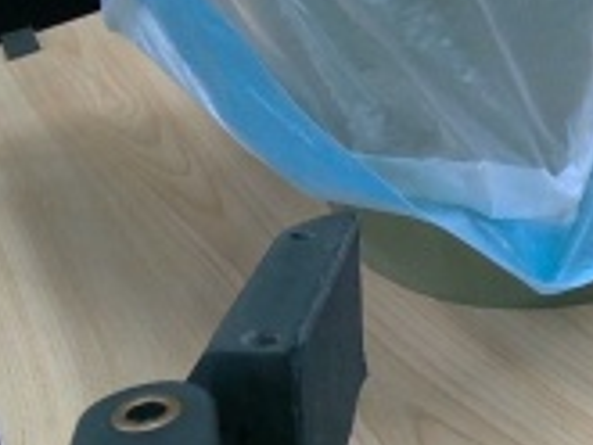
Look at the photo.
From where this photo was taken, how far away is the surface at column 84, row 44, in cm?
About 52.8cm.
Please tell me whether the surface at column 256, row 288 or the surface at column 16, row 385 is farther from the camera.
The surface at column 16, row 385.
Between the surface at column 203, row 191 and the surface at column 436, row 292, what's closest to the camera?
The surface at column 436, row 292.
